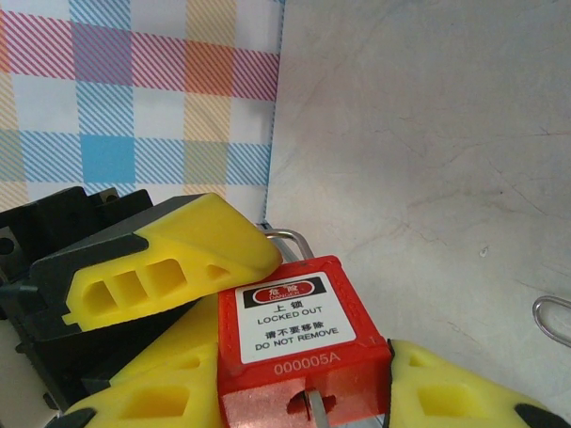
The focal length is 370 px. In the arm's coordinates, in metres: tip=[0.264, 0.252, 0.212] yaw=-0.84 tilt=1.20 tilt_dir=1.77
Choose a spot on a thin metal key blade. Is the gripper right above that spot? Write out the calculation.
Thin metal key blade: pixel (319, 421)
Spot straight below the gripper: right of the picture
Error right in the picture ≈ 0.015 m, ignoring height (the point only appears left of the landing spot because of the viewpoint)
Error up in the picture ≈ -0.007 m
Picture right, in the arm's axes = (cos(yaw), sin(yaw)) = (cos(-0.84), sin(-0.84)) = (0.667, -0.745)
Picture up, in the arm's axes = (-sin(yaw), cos(yaw)) = (0.745, 0.667)
Move = error right × picture right + error up × picture up = 0.015 × (0.667, -0.745) + (-0.007) × (0.745, 0.667) = (0.005, -0.016) m
Target = tip + move = (0.264, 0.252) + (0.005, -0.016) = (0.269, 0.236) m
Distance to move = √(0.005² + (-0.016)²) = 0.017 m
Lined up (within 0.02 m)? 0.017 < 0.02, so yes
